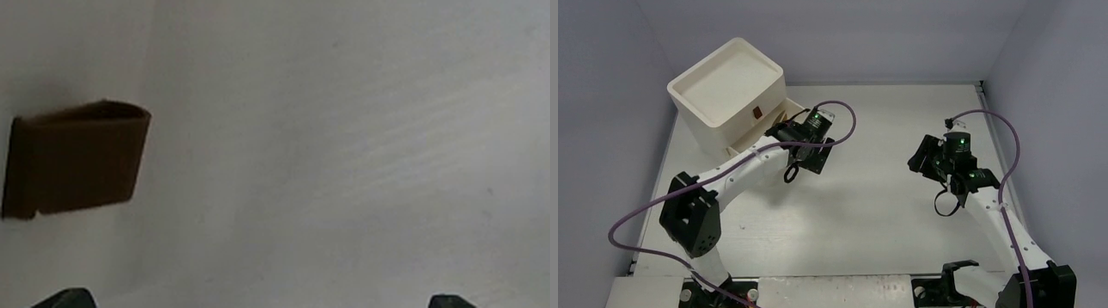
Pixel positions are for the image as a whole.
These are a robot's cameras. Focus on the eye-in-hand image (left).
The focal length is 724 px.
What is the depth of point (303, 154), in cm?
25.9
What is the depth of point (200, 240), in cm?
27.8
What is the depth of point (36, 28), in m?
0.13
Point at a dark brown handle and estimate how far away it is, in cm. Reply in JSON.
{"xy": [78, 159], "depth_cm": 14.3}
